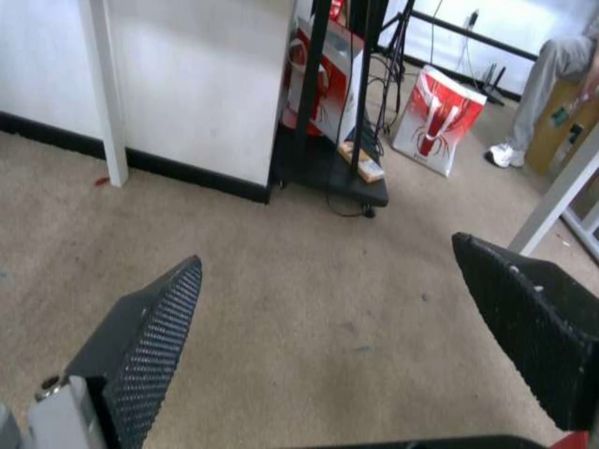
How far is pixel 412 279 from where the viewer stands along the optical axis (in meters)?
0.93

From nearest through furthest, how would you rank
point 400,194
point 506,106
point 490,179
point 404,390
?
point 404,390, point 400,194, point 490,179, point 506,106

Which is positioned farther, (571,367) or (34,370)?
(34,370)

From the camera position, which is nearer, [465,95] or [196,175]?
[196,175]

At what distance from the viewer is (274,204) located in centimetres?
98.0

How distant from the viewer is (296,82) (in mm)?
1036

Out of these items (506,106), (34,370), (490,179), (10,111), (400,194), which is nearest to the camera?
(34,370)

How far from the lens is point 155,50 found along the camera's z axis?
0.76 m

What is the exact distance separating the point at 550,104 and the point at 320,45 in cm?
165.8

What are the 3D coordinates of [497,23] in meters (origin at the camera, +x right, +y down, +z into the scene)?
(1.639, -1.299, 2.488)

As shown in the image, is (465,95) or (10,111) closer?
(10,111)

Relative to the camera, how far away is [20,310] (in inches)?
23.12

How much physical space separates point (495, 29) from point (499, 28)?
2.8 cm

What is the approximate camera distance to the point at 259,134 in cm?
86.7

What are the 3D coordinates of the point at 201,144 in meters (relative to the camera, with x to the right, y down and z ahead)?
(-0.290, -0.189, 0.885)

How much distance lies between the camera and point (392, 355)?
0.74m

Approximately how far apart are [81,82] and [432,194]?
1271 mm

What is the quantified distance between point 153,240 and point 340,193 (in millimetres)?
576

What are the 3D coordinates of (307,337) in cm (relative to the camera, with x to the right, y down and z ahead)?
(1.6, 18.7, 71.1)

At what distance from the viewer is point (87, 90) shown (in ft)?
2.66

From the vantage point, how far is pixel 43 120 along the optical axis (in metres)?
0.85

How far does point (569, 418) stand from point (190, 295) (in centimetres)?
11.2

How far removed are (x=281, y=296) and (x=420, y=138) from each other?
38.15 inches
